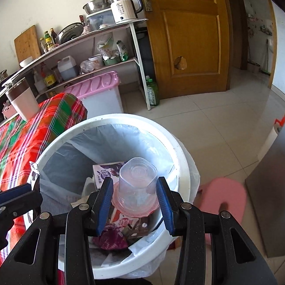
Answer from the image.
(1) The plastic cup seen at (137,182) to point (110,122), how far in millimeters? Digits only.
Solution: 152
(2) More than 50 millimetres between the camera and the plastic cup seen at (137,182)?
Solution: Yes.
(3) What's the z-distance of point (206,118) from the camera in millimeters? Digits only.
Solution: 955
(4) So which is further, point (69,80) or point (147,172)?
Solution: point (69,80)
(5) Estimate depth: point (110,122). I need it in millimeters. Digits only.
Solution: 232
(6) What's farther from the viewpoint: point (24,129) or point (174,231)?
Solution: point (24,129)
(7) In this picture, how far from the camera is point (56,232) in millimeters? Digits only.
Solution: 56
